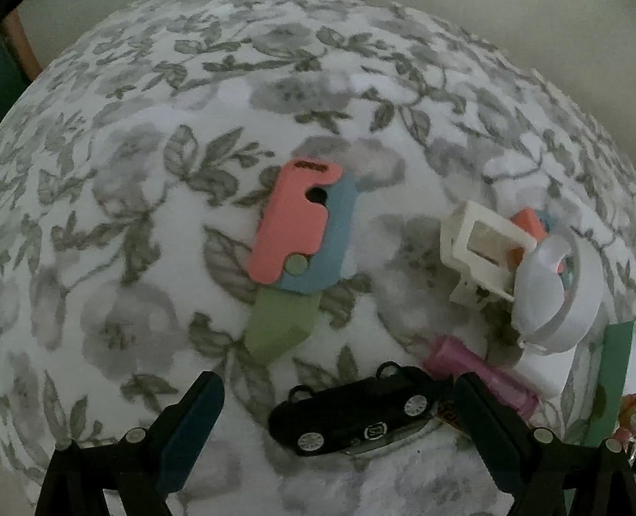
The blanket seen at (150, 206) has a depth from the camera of 6.2 in.
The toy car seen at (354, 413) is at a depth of 4.0 in.
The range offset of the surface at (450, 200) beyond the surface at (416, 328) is 1.0 in.
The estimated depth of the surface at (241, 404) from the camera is 4.9 in.
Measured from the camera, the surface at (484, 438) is 2.7 in away.
